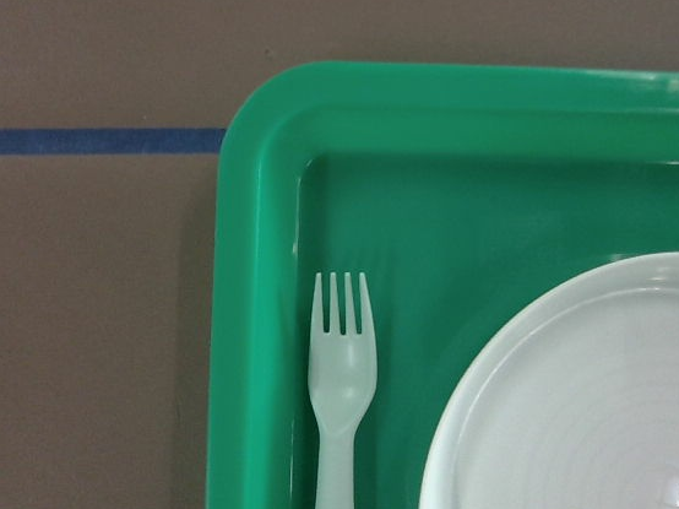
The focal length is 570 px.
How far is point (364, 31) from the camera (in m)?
0.223
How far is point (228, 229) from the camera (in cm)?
18.5
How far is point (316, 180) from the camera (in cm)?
21.5
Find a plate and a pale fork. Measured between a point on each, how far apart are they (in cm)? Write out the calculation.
Plate: at (612, 405), depth ≈ 21.2 cm
Pale fork: at (342, 357), depth ≈ 20.6 cm
Gap across the image ≈ 10.2 cm
Depth gap = 21.2 - 20.6 = 0.6 cm
Straight-line distance = √(gap across the image² + depth gap²) = √(10.2² + 0.6²) = 10.2 cm
